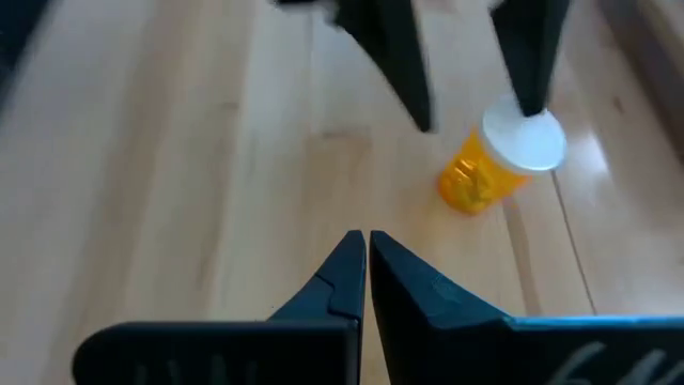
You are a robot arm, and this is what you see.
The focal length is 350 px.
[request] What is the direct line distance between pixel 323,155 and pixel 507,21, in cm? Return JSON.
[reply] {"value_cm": 12.7}
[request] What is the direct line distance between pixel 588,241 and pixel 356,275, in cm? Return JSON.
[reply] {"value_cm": 21.8}
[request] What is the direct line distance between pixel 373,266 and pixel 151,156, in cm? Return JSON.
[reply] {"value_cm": 17.3}
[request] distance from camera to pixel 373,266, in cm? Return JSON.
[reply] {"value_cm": 9.1}
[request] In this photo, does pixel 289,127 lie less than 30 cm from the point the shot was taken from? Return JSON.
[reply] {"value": true}
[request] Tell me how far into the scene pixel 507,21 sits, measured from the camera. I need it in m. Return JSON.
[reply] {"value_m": 0.185}
